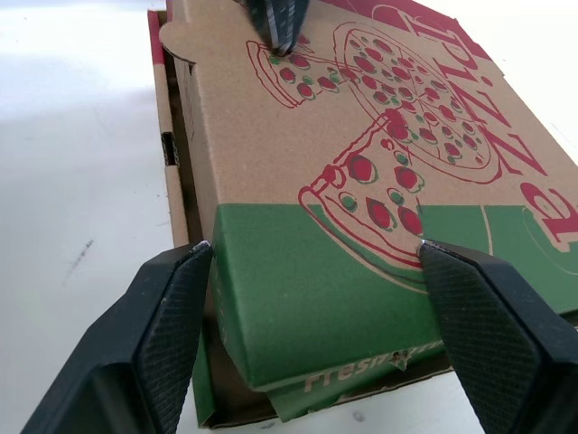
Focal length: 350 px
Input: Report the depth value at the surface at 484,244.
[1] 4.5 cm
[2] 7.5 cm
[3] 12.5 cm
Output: [3] 12.5 cm
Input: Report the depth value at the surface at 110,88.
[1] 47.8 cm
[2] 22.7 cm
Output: [2] 22.7 cm
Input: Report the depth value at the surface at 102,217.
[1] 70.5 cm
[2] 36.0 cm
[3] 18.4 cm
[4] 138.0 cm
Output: [3] 18.4 cm
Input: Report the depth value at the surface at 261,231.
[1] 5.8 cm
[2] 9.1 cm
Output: [2] 9.1 cm
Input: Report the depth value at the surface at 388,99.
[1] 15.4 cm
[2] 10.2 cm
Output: [1] 15.4 cm
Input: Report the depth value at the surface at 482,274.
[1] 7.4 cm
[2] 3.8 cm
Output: [1] 7.4 cm
